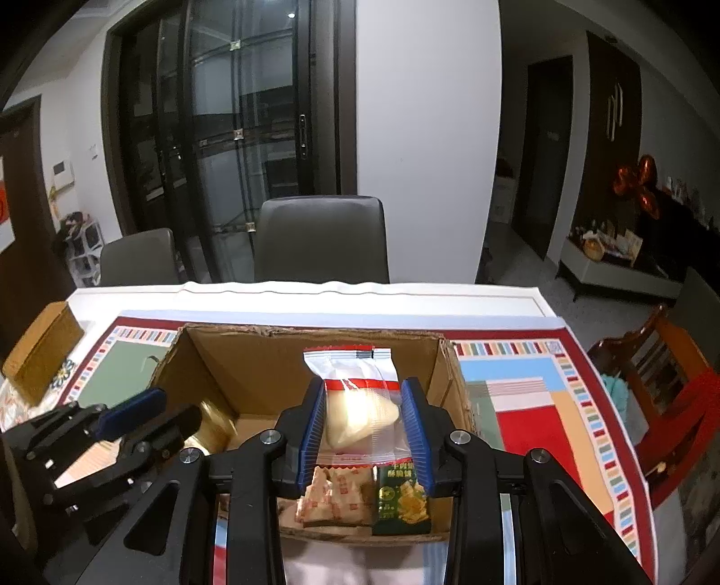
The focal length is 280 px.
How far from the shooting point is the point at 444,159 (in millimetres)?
991

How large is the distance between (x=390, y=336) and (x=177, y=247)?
5.952 feet

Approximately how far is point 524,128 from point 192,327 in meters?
3.539

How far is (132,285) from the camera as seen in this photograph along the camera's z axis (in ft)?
2.027

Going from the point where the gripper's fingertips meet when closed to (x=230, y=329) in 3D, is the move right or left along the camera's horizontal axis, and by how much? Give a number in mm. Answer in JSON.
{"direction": "left", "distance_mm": 115}

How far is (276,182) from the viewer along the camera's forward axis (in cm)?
121.0

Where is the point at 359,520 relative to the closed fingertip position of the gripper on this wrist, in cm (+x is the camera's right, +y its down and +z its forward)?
(-0.5, 15.2, 6.7)

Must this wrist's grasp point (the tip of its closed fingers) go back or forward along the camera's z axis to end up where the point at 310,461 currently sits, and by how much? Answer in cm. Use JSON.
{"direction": "back", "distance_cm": 5.4}

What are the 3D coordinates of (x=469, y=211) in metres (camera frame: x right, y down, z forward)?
(0.468, -0.438, 1.118)

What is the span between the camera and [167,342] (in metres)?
0.411

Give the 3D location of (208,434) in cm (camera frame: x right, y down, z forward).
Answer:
(-16.0, 12.8, 23.3)

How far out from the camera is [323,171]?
1.157 m

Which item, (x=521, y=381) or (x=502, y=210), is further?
(x=502, y=210)

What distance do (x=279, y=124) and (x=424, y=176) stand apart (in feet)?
2.302

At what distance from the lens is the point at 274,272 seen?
2.549 ft

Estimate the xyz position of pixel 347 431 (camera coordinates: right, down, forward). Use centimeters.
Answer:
(-0.7, 5.1, 10.9)

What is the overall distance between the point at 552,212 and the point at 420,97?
77.60 inches

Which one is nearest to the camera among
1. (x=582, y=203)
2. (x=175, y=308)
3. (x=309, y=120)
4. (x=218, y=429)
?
(x=218, y=429)

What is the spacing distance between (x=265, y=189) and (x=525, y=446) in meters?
1.416

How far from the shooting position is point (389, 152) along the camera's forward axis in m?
0.996

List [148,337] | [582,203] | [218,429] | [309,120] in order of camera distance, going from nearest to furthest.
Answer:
[218,429]
[148,337]
[309,120]
[582,203]

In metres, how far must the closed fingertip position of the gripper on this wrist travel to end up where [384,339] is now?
0.085

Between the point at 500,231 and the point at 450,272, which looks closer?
the point at 450,272

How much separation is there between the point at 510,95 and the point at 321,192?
112.81 inches

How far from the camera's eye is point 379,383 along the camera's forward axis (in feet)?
0.400

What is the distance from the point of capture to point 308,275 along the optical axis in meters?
0.770

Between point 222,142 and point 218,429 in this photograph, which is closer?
point 218,429
